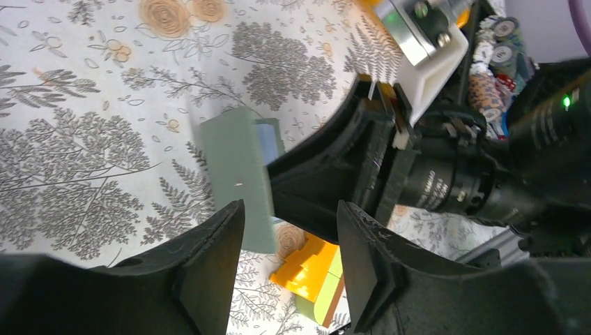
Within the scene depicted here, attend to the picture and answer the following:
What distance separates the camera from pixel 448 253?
1.561 feet

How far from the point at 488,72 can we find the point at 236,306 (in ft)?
1.602

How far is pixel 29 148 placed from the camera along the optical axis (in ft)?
0.650

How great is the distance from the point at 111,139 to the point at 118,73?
52mm

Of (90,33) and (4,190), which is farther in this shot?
(90,33)

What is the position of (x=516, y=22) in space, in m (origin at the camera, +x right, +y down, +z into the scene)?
(0.345, -0.232, 0.465)

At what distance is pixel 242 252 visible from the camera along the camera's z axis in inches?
11.03

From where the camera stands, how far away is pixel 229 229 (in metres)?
0.101

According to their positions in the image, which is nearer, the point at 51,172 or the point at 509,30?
the point at 51,172

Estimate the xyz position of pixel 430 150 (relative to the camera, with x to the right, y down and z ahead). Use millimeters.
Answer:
(83, -13, 186)

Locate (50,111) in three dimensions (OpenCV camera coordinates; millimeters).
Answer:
(-171, -41, 205)

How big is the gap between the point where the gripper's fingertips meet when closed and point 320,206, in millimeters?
64

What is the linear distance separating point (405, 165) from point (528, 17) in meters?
0.728

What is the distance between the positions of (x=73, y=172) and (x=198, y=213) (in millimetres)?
95

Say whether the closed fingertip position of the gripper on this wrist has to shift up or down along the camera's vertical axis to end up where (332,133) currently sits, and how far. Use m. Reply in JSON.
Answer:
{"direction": "up", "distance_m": 0.045}

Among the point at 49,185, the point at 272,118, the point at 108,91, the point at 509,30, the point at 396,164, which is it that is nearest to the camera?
the point at 396,164

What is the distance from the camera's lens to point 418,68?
15.9 cm

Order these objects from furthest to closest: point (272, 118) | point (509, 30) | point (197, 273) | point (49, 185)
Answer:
point (509, 30), point (272, 118), point (49, 185), point (197, 273)

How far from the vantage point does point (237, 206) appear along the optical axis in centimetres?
13.0

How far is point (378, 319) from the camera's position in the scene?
7.1 cm

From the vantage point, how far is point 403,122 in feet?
0.547

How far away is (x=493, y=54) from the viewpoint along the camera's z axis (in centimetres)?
46.4

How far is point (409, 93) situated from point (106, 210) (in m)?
0.224

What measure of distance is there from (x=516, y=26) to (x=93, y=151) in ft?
1.938

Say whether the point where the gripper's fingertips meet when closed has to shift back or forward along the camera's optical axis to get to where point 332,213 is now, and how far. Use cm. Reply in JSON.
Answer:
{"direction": "forward", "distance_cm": 6.1}

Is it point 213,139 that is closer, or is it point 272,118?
point 213,139

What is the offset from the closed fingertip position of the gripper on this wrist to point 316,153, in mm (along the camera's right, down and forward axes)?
(16, -31, 62)
